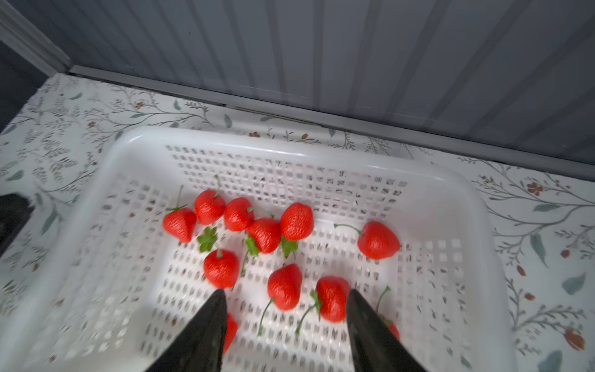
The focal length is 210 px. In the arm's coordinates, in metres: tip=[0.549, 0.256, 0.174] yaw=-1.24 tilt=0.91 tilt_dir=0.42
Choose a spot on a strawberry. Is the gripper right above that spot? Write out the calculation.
Strawberry: pixel (379, 244)
Spot straight below the gripper: (303, 294)
Error right in the image ≈ 0.081 m
Error up in the image ≈ 0.045 m
Image right, in the arm's axes = (cos(yaw), sin(yaw)) = (cos(-1.24), sin(-1.24)) = (0.325, -0.946)
Image up, in the arm's axes = (-sin(yaw), cos(yaw)) = (0.946, 0.325)
Move = error right × image right + error up × image up = 0.081 × (0.325, -0.946) + 0.045 × (0.946, 0.325) = (0.069, -0.062) m
Goal = tip + move = (0.549, 0.256) + (0.069, -0.062) = (0.618, 0.194) m
Length of the move = √(0.069² + (-0.062)²) = 0.093 m
Lined up (within 0.02 m)? 0.093 ≥ 0.02, so no
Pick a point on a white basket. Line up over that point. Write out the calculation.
White basket: pixel (122, 287)
Spot straight below the gripper: (303, 294)
Error right in the image ≈ -0.191 m
Error up in the image ≈ 0.004 m
Image right, in the arm's axes = (cos(yaw), sin(yaw)) = (cos(-1.24), sin(-1.24)) = (0.325, -0.946)
Image up, in the arm's axes = (-sin(yaw), cos(yaw)) = (0.946, 0.325)
Move = error right × image right + error up × image up = -0.191 × (0.325, -0.946) + 0.004 × (0.946, 0.325) = (-0.058, 0.182) m
Goal = tip + move = (0.549, 0.256) + (-0.058, 0.182) = (0.491, 0.438) m
Length of the move = √((-0.058)² + 0.182²) = 0.191 m
Lined up already (within 0.02 m)? 0.191 ≥ 0.02, so no
